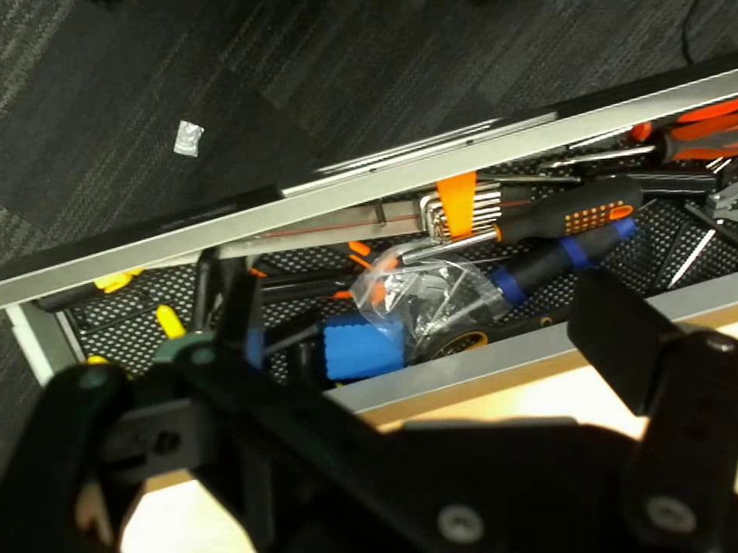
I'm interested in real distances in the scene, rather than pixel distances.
A straight line from the spot at pixel (624,167) to the spot at pixel (3,153) would be 1.159m long.
A straight line from the spot at pixel (563,372) to the spot at pixel (606,69) would be 1.052m long.
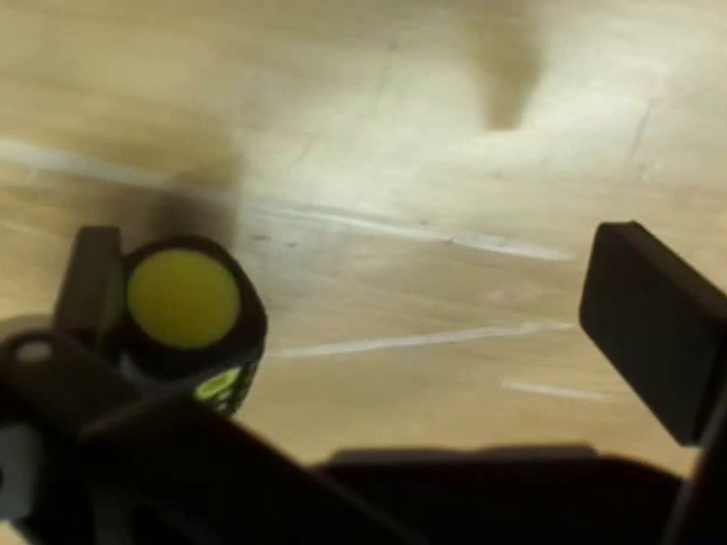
A straight line from the spot at pixel (359,436) to the spot at pixel (307,5) would be 0.135m long.
A straight line from the spot at pixel (292,94) to the spot at pixel (388,155) would be 0.027m long.
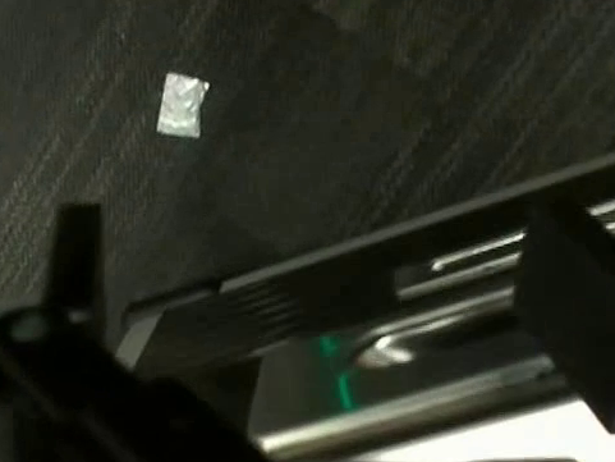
A straight line from the spot at pixel (398,197) to the spot at pixel (209,251) would be 0.222m long.
A straight line from the spot at pixel (518,5) to the spot at pixel (551,44) would be 0.052m long.
